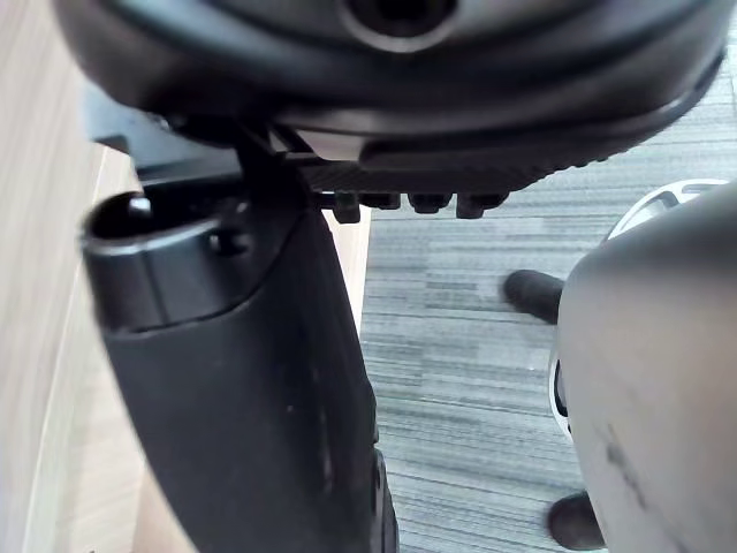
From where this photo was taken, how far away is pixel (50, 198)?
23.9 cm

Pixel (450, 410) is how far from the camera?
55.9 cm

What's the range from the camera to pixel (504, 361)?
54.6 cm

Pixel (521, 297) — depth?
54.0 cm

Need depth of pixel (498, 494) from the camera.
52.3 cm

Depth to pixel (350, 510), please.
7.4 cm

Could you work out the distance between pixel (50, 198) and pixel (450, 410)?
53.9 cm

